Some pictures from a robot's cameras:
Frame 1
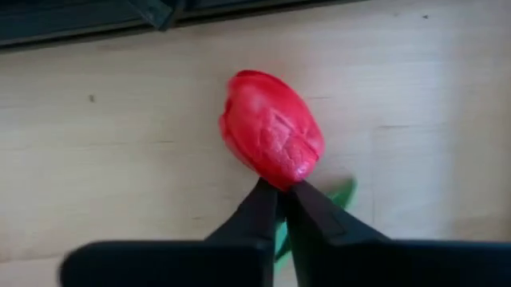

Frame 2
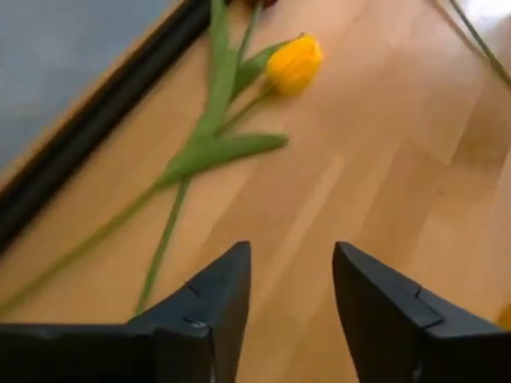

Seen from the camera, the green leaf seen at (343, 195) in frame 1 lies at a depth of 125 millimeters.
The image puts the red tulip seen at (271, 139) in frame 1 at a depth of 95 millimeters.
